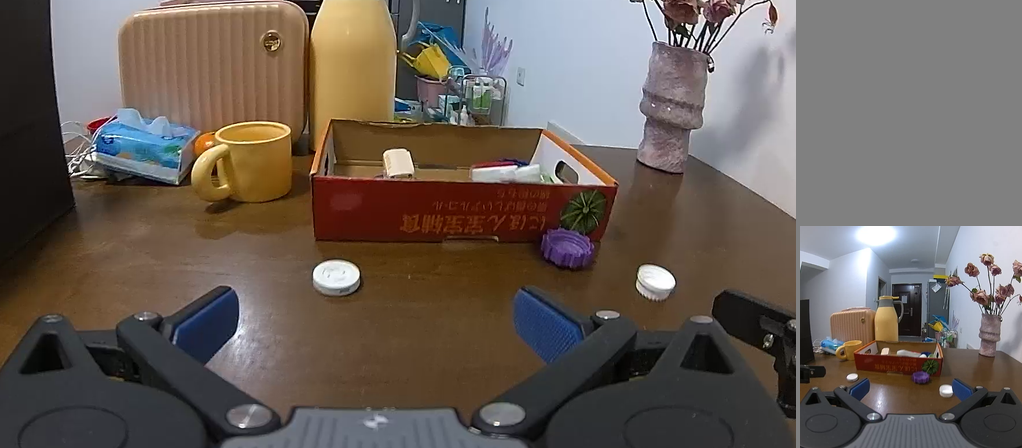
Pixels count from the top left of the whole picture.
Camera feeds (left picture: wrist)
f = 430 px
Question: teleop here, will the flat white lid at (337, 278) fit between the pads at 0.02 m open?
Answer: No.

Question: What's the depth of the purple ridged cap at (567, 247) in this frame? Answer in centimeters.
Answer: Roughly 40 cm from the viewpoint.

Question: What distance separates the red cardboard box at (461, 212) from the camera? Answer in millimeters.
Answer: Somewhere near 422 mm.

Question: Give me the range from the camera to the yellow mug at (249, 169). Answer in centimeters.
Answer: About 49 cm.

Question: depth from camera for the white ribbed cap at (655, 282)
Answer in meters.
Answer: The depth is 0.34 m.

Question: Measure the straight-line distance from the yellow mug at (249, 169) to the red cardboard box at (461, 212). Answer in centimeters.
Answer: Around 24 cm, point to point.

